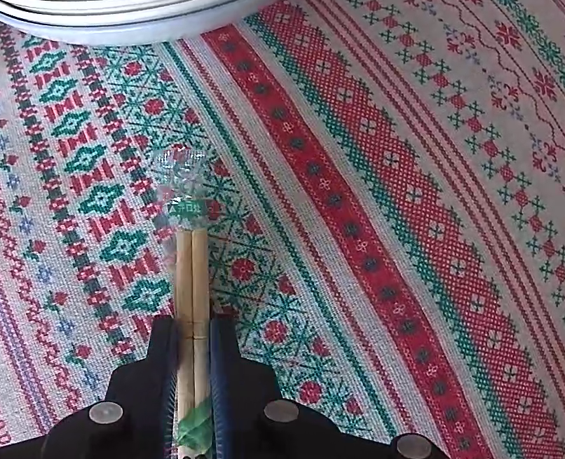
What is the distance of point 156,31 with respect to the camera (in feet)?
0.425

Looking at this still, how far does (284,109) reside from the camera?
0.145 metres

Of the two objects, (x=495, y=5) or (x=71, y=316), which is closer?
(x=71, y=316)

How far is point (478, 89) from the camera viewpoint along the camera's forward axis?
15.6cm

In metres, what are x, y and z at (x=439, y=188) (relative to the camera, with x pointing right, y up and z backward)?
(0.055, 0.014, -0.143)

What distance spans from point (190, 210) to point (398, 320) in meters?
0.073

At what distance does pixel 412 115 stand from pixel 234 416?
0.393 ft

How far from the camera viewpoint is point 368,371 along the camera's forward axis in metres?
0.124

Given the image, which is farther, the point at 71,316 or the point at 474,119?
the point at 474,119

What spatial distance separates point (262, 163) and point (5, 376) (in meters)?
0.110

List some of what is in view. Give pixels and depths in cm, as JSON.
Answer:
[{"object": "printed wrapper", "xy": [192, 279], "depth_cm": 12.2}, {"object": "patterned tablecloth", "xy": [453, 237], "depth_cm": 13.8}]

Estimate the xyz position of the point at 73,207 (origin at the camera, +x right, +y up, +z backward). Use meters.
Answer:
(-0.068, 0.007, -0.129)

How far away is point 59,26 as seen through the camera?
11.7 cm

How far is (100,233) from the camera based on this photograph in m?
0.128

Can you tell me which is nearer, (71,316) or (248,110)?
(71,316)

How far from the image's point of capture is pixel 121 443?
0.070 m

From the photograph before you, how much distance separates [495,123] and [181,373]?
0.474ft

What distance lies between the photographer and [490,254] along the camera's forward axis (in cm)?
13.8
